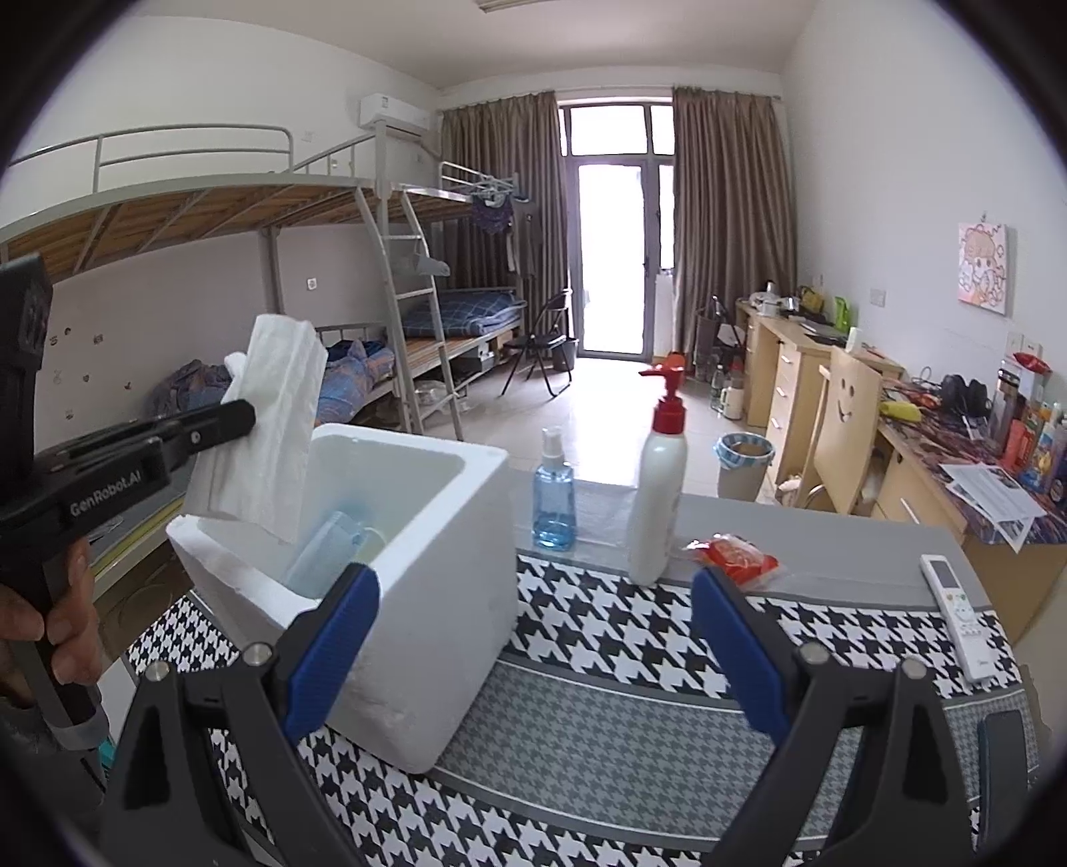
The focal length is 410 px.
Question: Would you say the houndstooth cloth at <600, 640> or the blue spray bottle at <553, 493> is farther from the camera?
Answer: My answer is the blue spray bottle.

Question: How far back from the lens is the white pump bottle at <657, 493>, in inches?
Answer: I'd estimate 12.7 in.

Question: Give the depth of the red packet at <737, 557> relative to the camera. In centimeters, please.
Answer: 35.2 cm from the camera.

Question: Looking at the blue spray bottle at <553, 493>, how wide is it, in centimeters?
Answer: It measures about 4.1 cm.

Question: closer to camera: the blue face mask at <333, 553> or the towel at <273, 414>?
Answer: The towel, it seems.

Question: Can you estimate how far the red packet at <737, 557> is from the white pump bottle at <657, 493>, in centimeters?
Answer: That's roughly 12.1 cm.

